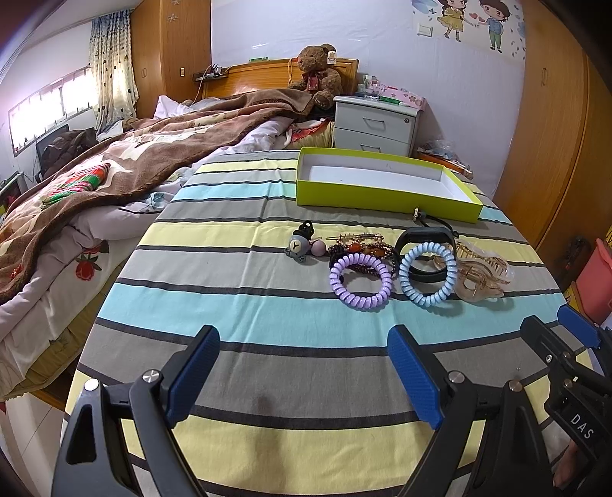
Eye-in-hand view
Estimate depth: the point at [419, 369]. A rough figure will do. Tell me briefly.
I'd say 77mm.

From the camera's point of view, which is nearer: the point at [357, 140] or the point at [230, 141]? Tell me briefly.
That's the point at [230, 141].

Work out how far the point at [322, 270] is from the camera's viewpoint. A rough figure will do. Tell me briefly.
About 213mm.

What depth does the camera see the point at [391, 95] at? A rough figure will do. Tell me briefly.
1005mm from the camera.

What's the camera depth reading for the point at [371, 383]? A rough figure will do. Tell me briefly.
138mm, roughly.

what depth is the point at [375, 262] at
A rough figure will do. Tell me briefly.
It's roughly 200mm from the lens.

